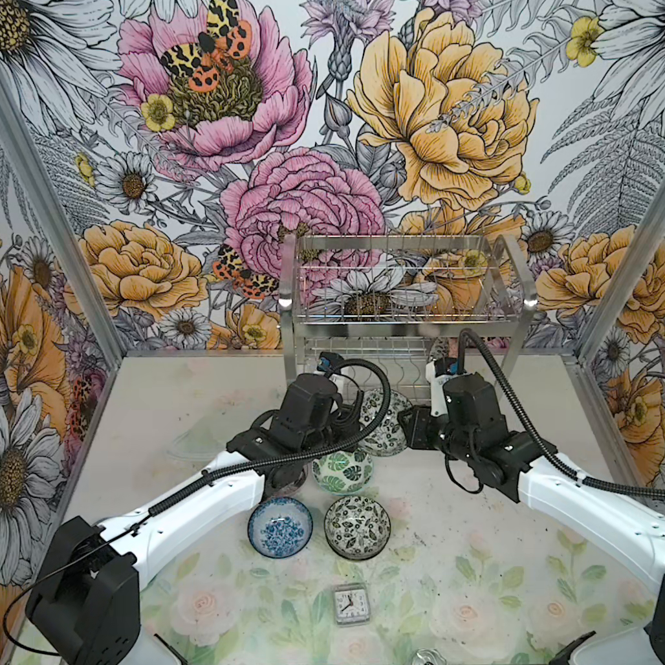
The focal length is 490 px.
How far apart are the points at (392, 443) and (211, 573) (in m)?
0.399
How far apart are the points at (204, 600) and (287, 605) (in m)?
0.143
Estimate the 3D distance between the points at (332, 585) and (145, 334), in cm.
76.3
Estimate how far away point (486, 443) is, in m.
0.647
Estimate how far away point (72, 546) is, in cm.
43.9
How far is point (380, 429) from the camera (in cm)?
86.4
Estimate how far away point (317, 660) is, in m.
0.796
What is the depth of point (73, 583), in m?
0.471
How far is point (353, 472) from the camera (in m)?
1.003
